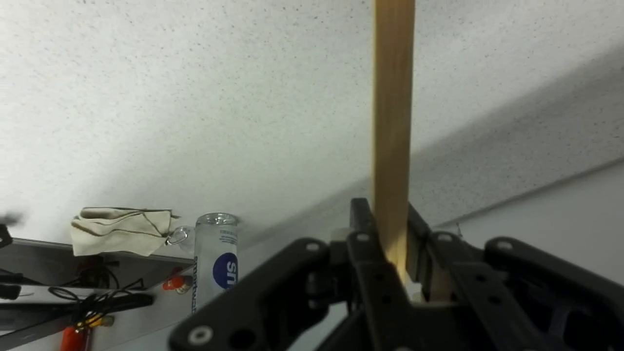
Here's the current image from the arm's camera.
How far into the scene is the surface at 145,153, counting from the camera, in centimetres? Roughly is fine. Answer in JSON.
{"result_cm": 45}

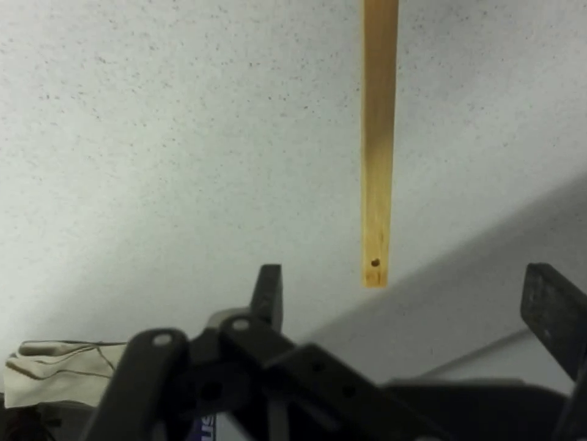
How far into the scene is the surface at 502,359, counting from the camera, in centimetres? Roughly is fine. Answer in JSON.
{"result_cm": 46}

